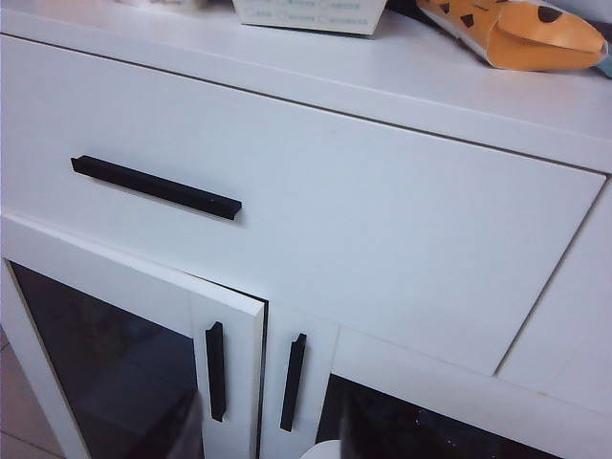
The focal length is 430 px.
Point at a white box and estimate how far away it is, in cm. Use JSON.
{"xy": [306, 14], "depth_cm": 33.6}
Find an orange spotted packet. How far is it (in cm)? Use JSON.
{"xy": [516, 34], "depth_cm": 30.0}
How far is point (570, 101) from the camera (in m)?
0.28
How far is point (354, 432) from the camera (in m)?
0.08
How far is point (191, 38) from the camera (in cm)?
30.7
